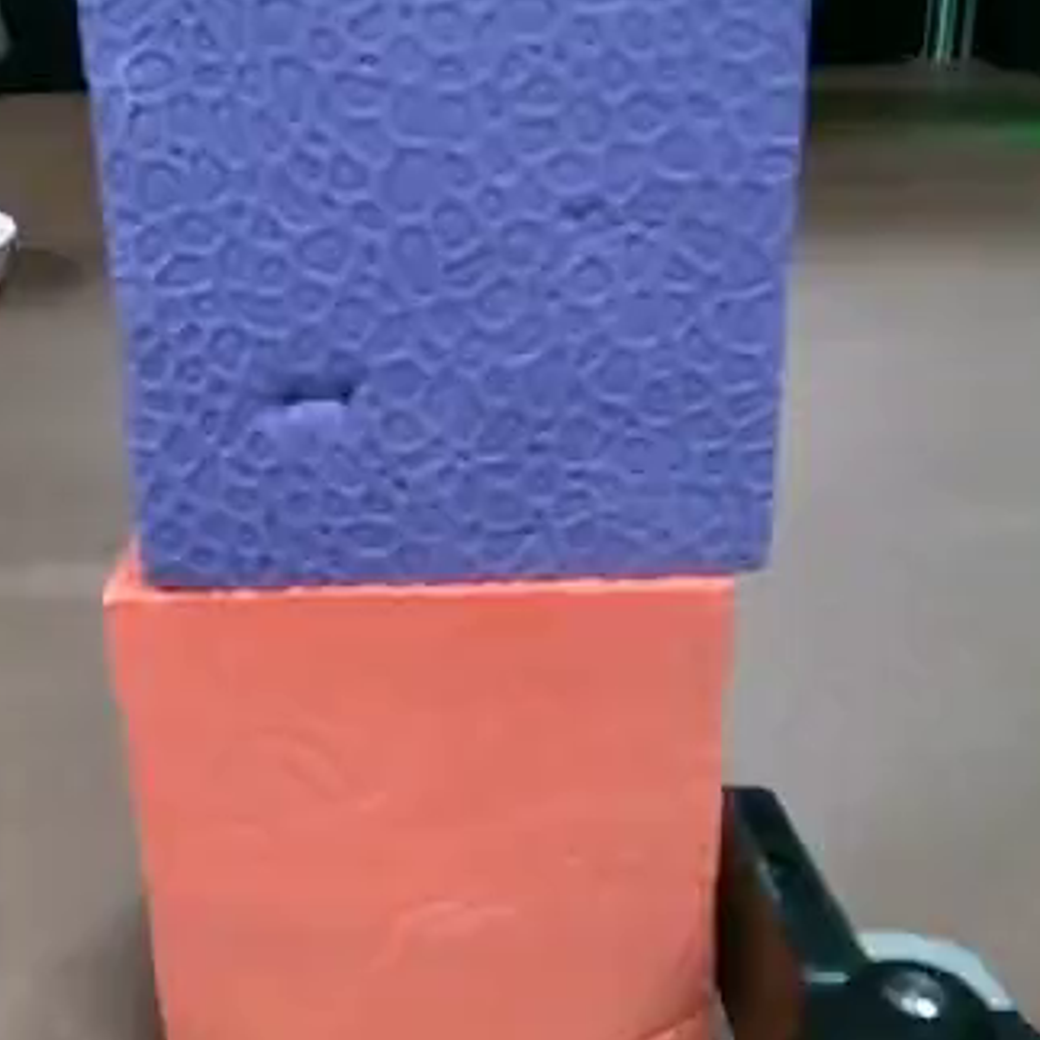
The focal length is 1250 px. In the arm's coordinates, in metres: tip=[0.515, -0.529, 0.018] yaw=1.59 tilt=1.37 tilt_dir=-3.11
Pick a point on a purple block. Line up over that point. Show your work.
Purple block: at (452, 162)
Going straight down, the gripper lands at: (362, 934)
Offset right in the image: about 0.016 m
Offset up in the image: about -0.025 m (measured in the arm's xy plane; from this camera angle, the point appears above the landing spot)
Image right, in the arm's axes = (cos(yaw), sin(yaw)) = (cos(1.59), sin(1.59)) = (-0.019, 1.000)
Image up, in the arm's axes = (-sin(yaw), cos(yaw)) = (-1.000, -0.019)
Move = offset right * image right + offset up * image up = 0.016 * (-0.019, 1.000) + (-0.025) * (-1.000, -0.019) = (0.025, 0.016) m
Target = tip + move = (0.515, -0.529) + (0.025, 0.016) = (0.540, -0.513) m
Distance to move = sqrt(0.025^2 + 0.016^2) = 0.030 m
Lined up before moving (within 0.02 m)? 0.030 >= 0.02, so no
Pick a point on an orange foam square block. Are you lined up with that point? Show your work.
Orange foam square block: at (429, 806)
Going straight down, the gripper lands at: (362, 934)
Offset right in the image: about 0.011 m
Offset up in the image: about -0.024 m (measured in the arm's xy plane; from this camera angle, the point appears above the landing spot)
Image right, in the arm's axes = (cos(yaw), sin(yaw)) = (cos(1.59), sin(1.59)) = (-0.019, 1.000)
Image up, in the arm's axes = (-sin(yaw), cos(yaw)) = (-1.000, -0.019)
Move = offset right * image right + offset up * image up = 0.011 * (-0.019, 1.000) + (-0.024) * (-1.000, -0.019) = (0.024, 0.011) m
Target = tip + move = (0.515, -0.529) + (0.024, 0.011) = (0.539, -0.518) m
Distance to move = sqrt(0.024^2 + 0.011^2) = 0.026 m
Lined up (within 0.02 m)? 0.026 >= 0.02, so no
